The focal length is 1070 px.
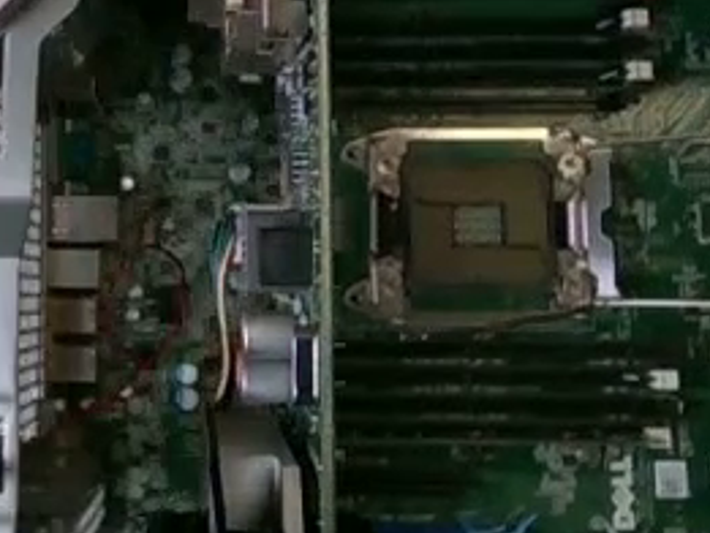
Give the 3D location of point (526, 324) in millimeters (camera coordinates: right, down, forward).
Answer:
(63, 21, 432)

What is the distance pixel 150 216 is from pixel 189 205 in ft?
0.051

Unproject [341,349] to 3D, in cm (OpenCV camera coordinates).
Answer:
(-0.6, 3.1, 42.5)

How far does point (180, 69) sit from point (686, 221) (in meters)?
0.204

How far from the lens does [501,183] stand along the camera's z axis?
1.416 ft

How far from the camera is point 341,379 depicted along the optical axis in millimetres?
422

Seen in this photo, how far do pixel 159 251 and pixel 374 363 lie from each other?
9.3cm

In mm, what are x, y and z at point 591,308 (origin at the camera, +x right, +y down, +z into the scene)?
(88, 15, 436)

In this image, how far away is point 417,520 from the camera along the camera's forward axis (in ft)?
1.399

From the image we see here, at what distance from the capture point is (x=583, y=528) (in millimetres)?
434

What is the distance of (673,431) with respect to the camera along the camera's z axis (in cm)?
43.7

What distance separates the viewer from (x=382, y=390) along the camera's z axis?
0.423 meters

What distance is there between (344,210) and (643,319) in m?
0.120

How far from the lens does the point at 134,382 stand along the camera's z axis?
16.34 inches

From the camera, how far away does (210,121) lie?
0.422 metres

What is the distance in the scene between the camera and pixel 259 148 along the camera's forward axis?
42.3 cm

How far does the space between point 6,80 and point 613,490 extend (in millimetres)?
278
